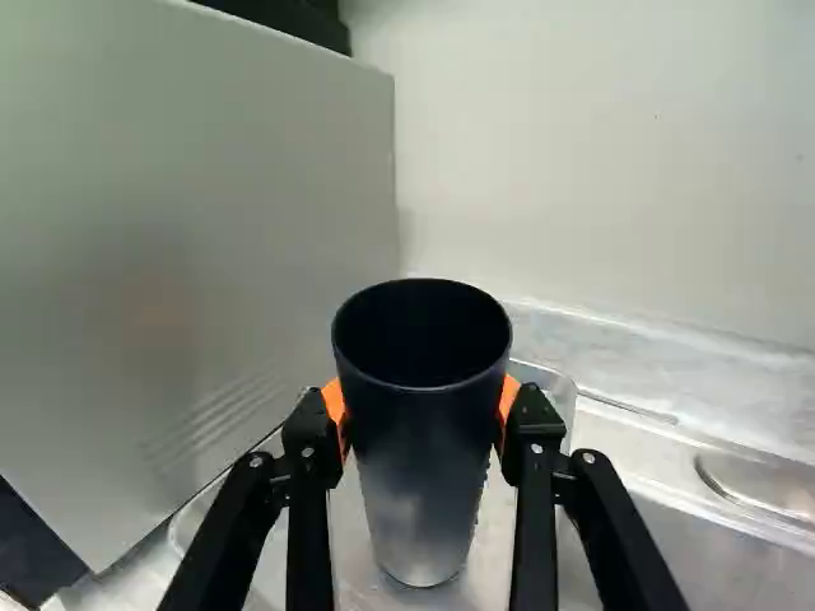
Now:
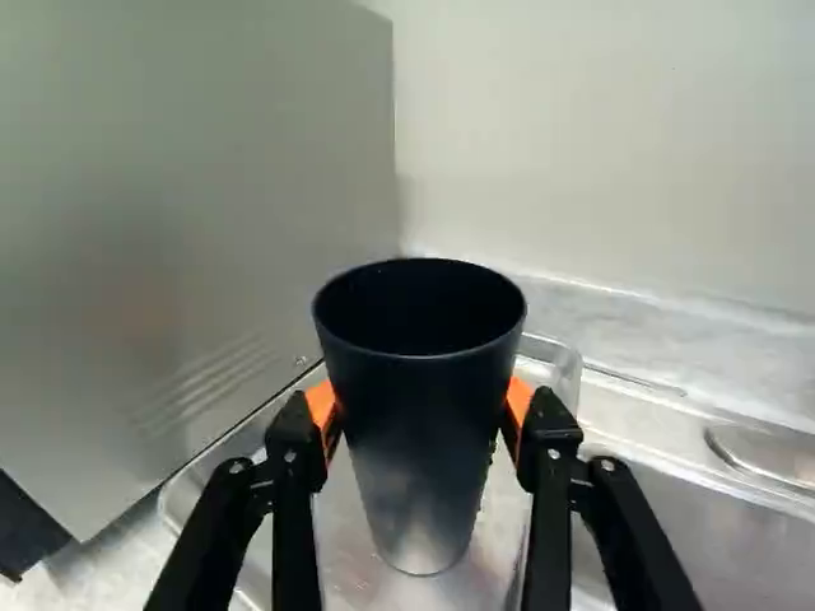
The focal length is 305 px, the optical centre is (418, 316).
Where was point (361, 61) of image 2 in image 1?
[365, 114]
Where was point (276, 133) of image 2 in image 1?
[288, 184]
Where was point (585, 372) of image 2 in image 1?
[579, 399]
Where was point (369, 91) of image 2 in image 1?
[373, 139]
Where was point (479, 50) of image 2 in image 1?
[474, 98]
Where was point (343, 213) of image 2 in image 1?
[347, 250]
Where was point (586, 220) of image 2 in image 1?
[577, 254]
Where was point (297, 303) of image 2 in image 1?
[303, 336]
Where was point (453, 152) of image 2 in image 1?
[451, 188]
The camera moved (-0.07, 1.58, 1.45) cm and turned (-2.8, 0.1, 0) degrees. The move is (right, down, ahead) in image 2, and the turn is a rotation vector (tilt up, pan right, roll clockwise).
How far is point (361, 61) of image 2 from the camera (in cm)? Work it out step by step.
In image 1: (365, 114)
Lens distortion: small
Corrected for the turn = (365, 114) rotated by (2.8, -0.1, 0) degrees = (363, 92)
Shift in y = 92 - 61 = 31 px
Pixels from centre = 92 - 316 = -224 px
Depth = (focal length × move down - pixels from centre × move ahead) / shift = (305 × 1.58 - (-224) × 1.45) / 31 = (481.9 - (-324.8)) / 31 = 806.7 / 31 = 26.0 cm
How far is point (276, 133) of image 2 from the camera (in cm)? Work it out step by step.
In image 1: (288, 184)
Lens distortion: small
Corrected for the turn = (288, 184) rotated by (2.8, -0.1, 0) degrees = (284, 166)
Shift in y = 166 - 133 = 33 px
Pixels from centre = 166 - 316 = -150 px
Depth = (focal length × move down - pixels from centre × move ahead) / shift = (305 × 1.58 - (-150) × 1.45) / 33 = (481.9 - (-217.5)) / 33 = 699.4 / 33 = 21.2 cm
